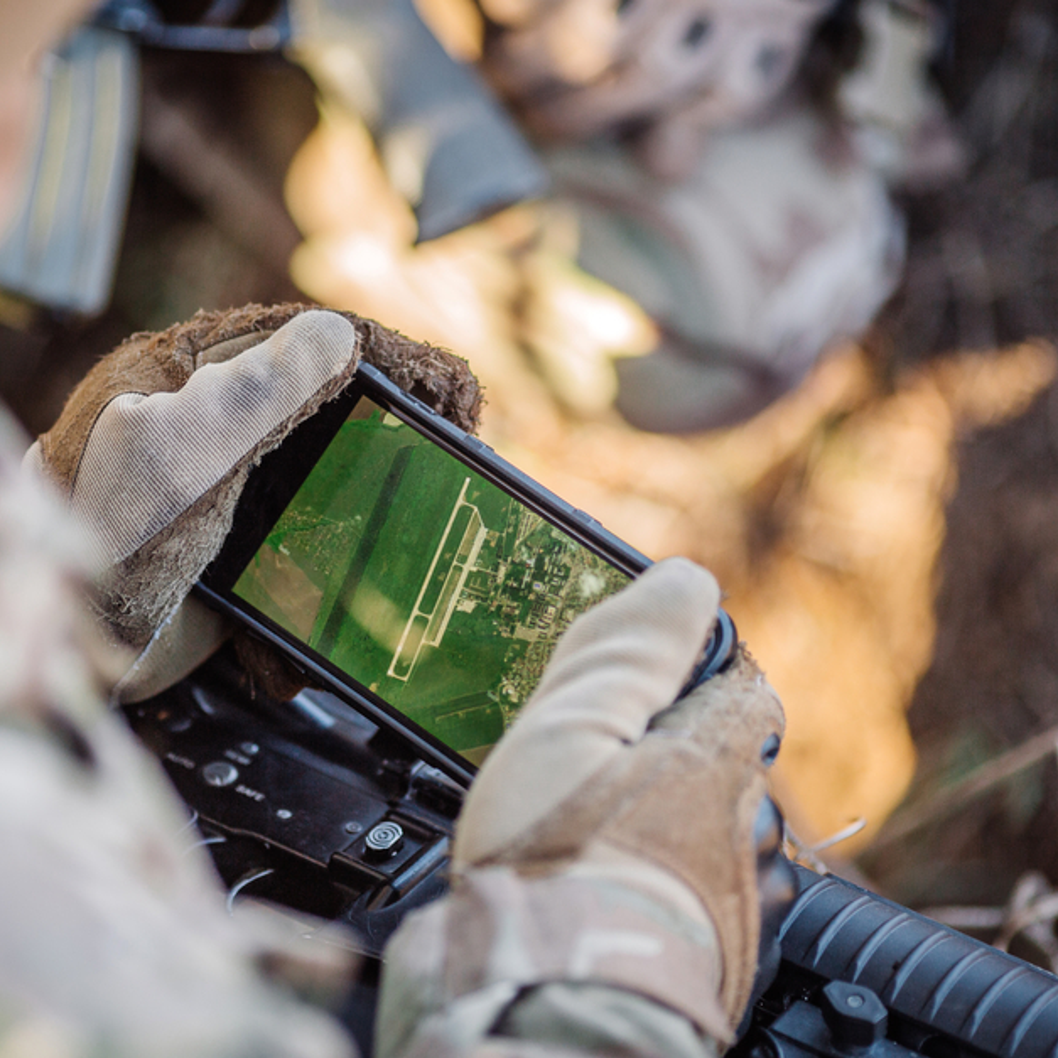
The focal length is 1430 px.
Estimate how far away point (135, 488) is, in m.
0.39
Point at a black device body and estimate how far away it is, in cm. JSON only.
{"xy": [360, 566], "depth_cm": 41.1}
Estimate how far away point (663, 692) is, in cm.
32.3
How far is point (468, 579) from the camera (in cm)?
40.0
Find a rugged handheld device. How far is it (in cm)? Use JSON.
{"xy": [417, 571], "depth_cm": 40.6}
